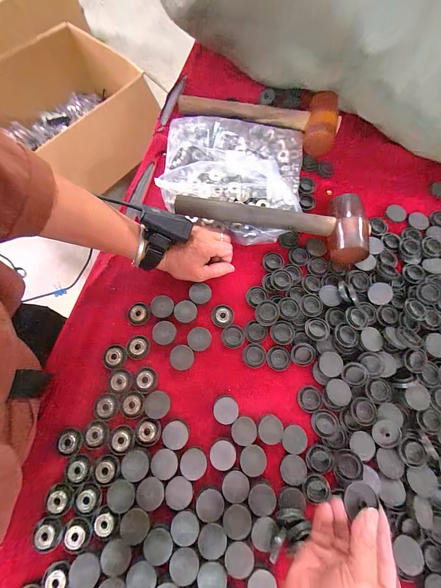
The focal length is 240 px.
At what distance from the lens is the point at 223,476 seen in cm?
29.9

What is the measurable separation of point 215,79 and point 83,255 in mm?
816

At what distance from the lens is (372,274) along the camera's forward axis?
370mm

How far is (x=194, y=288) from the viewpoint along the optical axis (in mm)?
360

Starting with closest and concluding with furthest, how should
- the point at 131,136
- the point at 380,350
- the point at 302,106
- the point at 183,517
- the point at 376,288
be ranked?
the point at 183,517, the point at 380,350, the point at 376,288, the point at 302,106, the point at 131,136

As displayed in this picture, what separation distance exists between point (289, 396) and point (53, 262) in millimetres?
1097

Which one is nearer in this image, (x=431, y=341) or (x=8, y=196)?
(x=8, y=196)

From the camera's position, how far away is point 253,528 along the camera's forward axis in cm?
28.7

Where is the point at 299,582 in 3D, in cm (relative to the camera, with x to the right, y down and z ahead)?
(6.5, 23.6, 20.3)

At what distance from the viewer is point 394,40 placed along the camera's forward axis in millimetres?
317

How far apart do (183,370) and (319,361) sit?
0.619 ft

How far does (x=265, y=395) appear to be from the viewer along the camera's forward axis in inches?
12.95

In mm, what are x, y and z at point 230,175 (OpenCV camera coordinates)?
(16, -181, 368)

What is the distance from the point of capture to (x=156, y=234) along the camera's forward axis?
321 millimetres

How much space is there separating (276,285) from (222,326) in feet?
0.335

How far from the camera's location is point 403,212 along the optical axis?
41.3cm

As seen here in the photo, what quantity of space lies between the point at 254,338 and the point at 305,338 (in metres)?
0.072

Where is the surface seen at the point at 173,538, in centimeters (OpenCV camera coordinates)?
(-5.4, 27.8, 28.4)

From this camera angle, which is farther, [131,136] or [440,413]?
[131,136]

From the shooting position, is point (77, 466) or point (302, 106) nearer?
point (77, 466)

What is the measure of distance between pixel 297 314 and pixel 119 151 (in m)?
1.585

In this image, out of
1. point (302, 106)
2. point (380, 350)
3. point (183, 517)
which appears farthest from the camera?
point (302, 106)

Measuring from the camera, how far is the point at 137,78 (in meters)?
0.990
